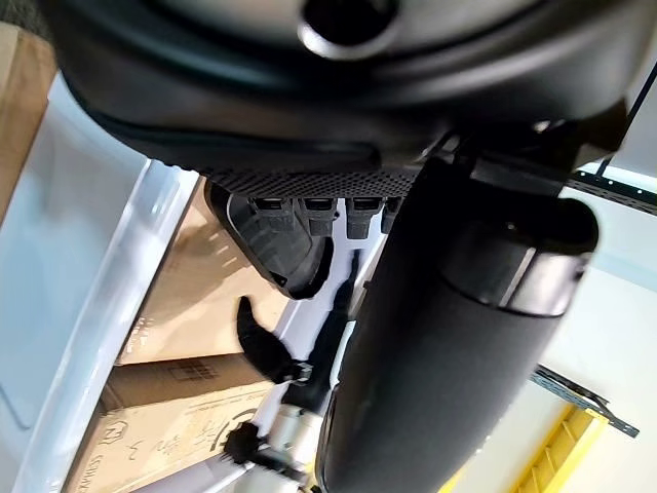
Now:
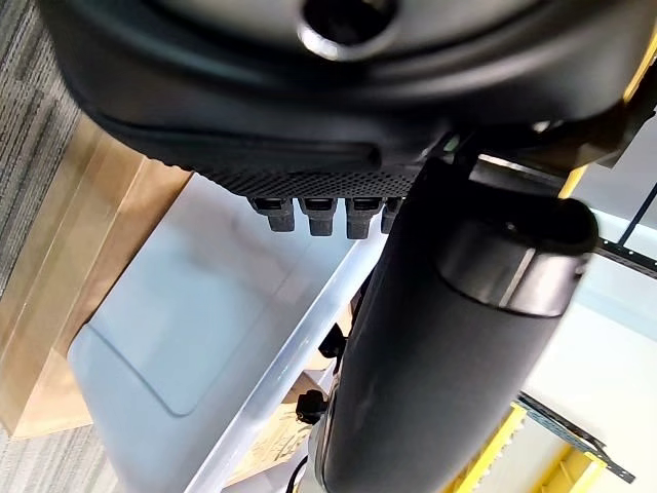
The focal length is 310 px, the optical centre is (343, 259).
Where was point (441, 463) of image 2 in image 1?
on the gripper
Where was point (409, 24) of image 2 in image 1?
on the gripper
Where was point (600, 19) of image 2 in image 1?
on the gripper
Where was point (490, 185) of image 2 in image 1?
on the gripper
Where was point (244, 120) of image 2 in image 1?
on the gripper
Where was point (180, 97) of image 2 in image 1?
on the gripper
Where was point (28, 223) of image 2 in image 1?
out of view
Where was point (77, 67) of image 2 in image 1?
on the gripper
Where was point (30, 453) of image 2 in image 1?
out of view
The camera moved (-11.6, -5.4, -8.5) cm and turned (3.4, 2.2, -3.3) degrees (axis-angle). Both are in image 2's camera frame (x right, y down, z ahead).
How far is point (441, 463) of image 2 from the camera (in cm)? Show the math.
Same point in image 1: it moves with the camera, so can't triangulate
Depth by eye ≈ 7.0 cm
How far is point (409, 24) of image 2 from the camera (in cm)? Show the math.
Same point in image 1: it moves with the camera, so can't triangulate
Depth by eye ≈ 3.7 cm
